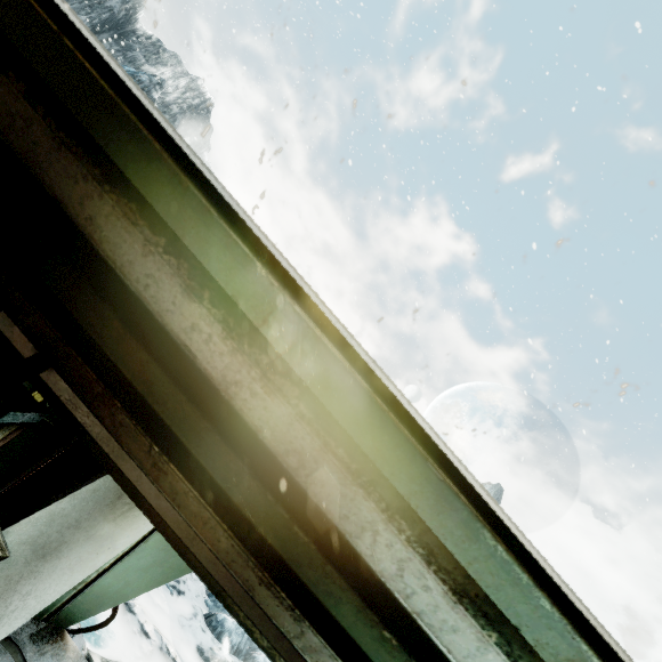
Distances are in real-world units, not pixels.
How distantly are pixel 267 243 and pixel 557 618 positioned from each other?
687mm

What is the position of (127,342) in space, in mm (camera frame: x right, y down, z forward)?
(-367, 22, 656)

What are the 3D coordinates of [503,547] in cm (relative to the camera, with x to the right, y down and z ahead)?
(25, 31, 52)

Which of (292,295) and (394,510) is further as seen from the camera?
(394,510)

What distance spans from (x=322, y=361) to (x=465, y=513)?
0.30 metres

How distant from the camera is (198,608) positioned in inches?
415

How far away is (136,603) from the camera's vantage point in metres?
8.18

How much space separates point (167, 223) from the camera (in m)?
0.56

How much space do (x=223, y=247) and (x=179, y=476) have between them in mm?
459

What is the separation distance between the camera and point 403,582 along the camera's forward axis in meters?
0.60

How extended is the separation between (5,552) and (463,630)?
3.64ft

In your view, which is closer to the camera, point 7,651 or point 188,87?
point 7,651

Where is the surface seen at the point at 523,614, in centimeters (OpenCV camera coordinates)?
(29, 43, 54)

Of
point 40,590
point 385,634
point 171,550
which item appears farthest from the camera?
point 171,550

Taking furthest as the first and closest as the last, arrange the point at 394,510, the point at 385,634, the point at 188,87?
1. the point at 188,87
2. the point at 385,634
3. the point at 394,510

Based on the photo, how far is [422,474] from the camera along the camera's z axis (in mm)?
532

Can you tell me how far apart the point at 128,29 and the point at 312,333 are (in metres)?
58.1

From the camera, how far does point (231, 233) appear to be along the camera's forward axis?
0.53 meters

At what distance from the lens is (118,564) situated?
4.44 feet

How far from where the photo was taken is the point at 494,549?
1.73 ft

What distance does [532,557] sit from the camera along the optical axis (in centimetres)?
51

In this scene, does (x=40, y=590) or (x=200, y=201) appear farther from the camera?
(x=40, y=590)

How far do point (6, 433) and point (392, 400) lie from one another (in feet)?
2.38
